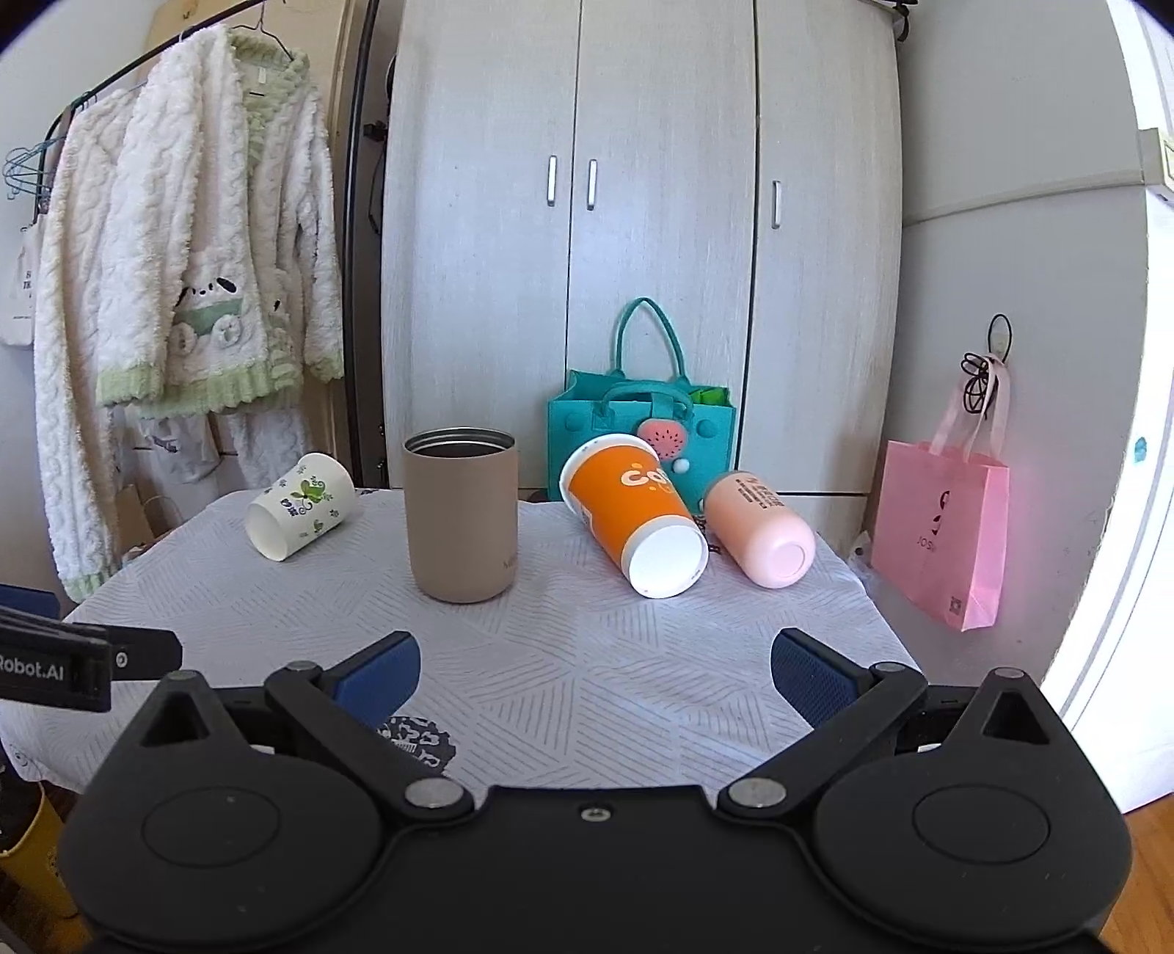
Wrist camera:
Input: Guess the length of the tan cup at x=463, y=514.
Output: 12.2 centimetres
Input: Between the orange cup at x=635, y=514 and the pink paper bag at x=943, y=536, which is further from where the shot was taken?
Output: the pink paper bag
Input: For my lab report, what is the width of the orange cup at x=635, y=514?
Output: 6.9 centimetres
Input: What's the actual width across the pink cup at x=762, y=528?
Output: 5.5 centimetres
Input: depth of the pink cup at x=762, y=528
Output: 37.8 centimetres
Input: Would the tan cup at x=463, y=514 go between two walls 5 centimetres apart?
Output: no
